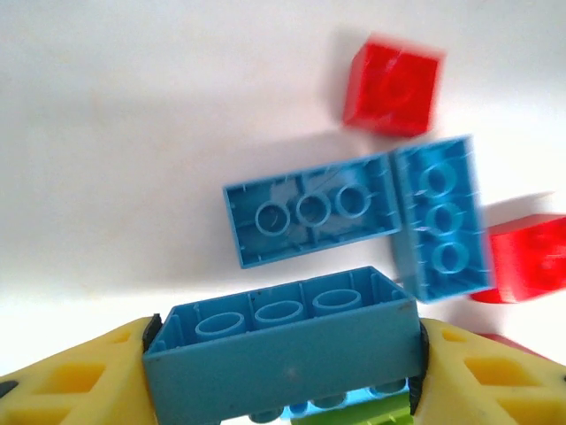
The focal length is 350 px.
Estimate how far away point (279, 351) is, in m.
0.077
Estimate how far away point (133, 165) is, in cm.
14.4
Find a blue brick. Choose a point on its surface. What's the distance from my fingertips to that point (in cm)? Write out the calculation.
Where the fingertips would meet: pixel (289, 341), depth ≈ 9.4 cm
Blue brick: pixel (254, 353), depth ≈ 7.7 cm
Ahead = object depth − fingertip depth = 7.7 − 9.4 = -1.7 cm
Right of the fingertips ≈ -0.8 cm
Down from the fingertips ≈ -0.4 cm
Total distance = √(ahead² + right² + down²) = √((-1.7)² + (-0.8)² + (-0.4)²) = 1.9 cm
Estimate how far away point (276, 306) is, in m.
0.094
